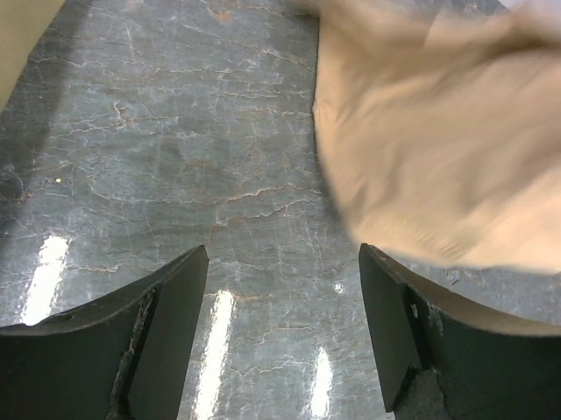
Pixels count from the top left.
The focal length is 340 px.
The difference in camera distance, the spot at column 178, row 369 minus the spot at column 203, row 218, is -189 millimetres.
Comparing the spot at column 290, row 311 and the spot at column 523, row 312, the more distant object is the spot at column 523, row 312.
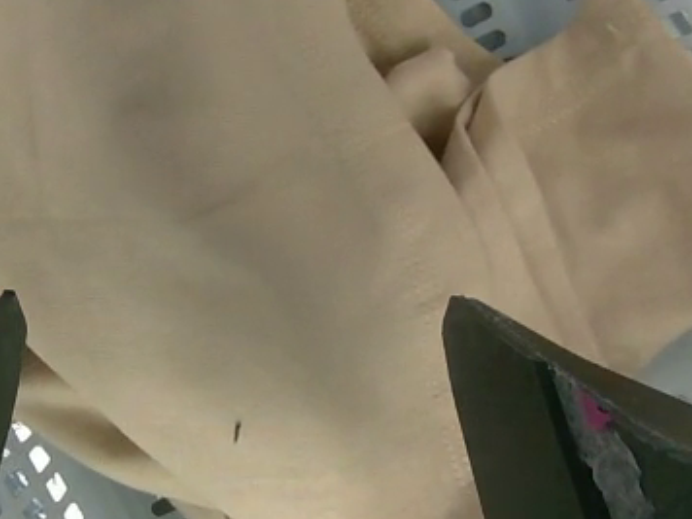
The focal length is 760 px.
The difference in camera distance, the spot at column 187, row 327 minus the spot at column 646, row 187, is -55 millimetres.
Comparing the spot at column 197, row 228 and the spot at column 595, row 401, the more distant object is the spot at column 197, row 228.
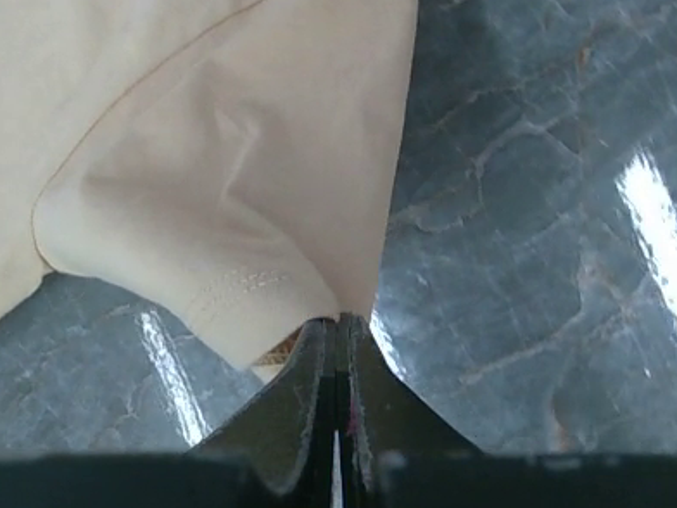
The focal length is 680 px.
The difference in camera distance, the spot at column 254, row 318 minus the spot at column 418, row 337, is -88 millimetres.
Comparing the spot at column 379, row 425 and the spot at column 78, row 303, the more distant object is the spot at column 78, row 303.
